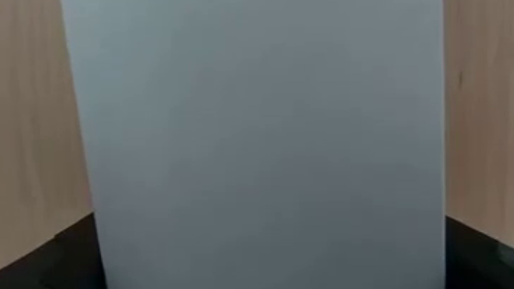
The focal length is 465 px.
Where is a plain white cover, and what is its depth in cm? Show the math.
Position in the image: (257, 80)
Edges: (80, 122), (443, 122)
Size in pixels = 443 - 80 = 363 px
Real size ≈ 4.9 cm
Distance from the camera = focal length · real size / size in pixels = 465 · 4.9 / 363 = 6.3 cm
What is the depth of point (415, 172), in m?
0.06
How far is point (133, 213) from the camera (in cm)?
6.5
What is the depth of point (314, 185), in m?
0.06
